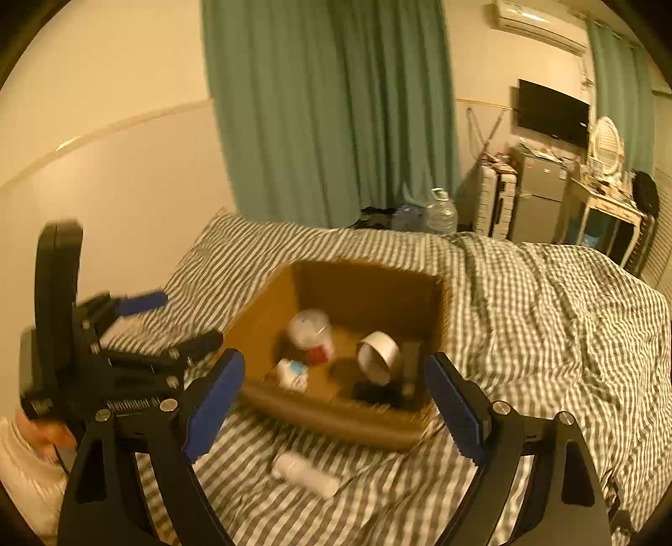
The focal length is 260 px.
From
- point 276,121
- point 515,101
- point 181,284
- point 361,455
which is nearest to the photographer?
point 361,455

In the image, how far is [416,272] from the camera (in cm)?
37.7

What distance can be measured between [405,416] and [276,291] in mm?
288

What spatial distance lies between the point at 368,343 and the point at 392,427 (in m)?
0.156

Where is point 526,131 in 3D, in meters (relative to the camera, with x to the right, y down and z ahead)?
(1.588, -1.263, 1.450)

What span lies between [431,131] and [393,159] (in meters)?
0.446

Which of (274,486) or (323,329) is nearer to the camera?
(274,486)

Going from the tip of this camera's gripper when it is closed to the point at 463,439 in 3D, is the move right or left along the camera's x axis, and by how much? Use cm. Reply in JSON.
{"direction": "right", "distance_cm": 4.4}

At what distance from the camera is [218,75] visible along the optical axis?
72.7cm

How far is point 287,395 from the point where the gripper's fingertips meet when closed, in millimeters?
160

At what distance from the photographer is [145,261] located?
2.061 feet

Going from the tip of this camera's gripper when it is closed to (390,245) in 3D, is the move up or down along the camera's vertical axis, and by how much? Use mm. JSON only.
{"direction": "up", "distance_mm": 135}

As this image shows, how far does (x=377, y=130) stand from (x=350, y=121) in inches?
10.53

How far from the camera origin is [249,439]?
32.5 cm

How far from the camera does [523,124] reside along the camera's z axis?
141.1 cm

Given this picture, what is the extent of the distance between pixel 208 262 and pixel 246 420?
0.498 meters

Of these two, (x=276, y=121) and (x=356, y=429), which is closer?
(x=356, y=429)

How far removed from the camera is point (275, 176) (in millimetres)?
1278

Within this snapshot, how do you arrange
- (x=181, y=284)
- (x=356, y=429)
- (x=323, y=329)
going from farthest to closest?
1. (x=181, y=284)
2. (x=323, y=329)
3. (x=356, y=429)

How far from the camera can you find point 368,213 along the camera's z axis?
248.7cm

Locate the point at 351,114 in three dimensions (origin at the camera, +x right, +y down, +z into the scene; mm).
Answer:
(138, -1545, 2021)

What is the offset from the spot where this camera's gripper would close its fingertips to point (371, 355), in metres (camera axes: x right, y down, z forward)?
(0.054, 0.081, 0.271)

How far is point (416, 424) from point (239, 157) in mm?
1198

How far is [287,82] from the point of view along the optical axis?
1141mm

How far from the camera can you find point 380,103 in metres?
1.878

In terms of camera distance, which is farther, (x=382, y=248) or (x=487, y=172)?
(x=487, y=172)

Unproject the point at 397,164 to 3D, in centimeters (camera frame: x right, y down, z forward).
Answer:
(55.1, -106.3, 212.0)
